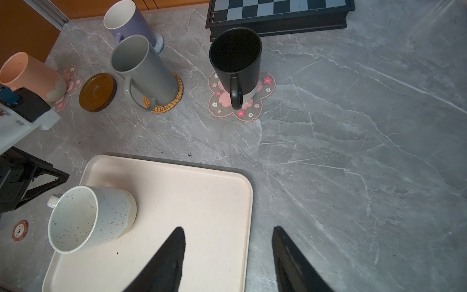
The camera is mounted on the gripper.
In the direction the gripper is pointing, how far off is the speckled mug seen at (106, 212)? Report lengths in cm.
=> 12.1
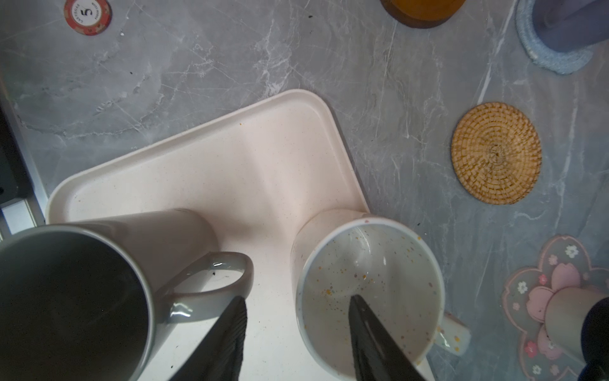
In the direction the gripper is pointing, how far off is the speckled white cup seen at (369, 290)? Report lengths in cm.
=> 7.5
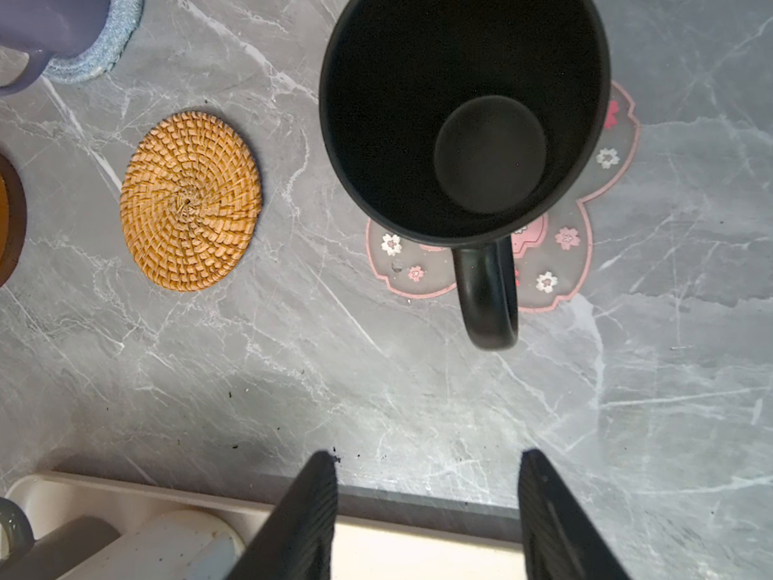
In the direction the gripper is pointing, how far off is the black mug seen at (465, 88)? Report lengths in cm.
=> 15.8
